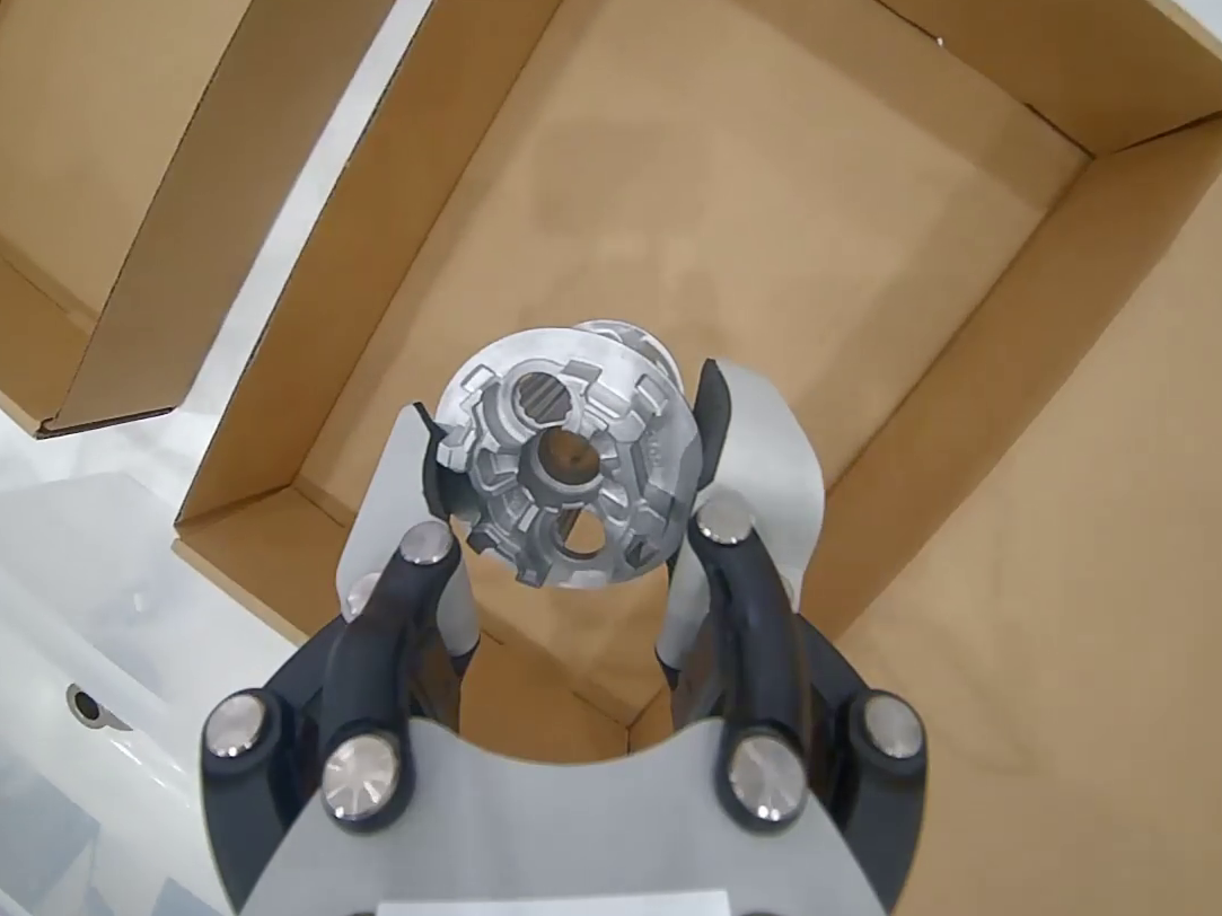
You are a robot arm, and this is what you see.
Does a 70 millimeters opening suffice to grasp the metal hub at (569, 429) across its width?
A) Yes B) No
A
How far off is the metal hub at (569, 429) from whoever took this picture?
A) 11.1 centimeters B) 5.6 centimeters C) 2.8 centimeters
A
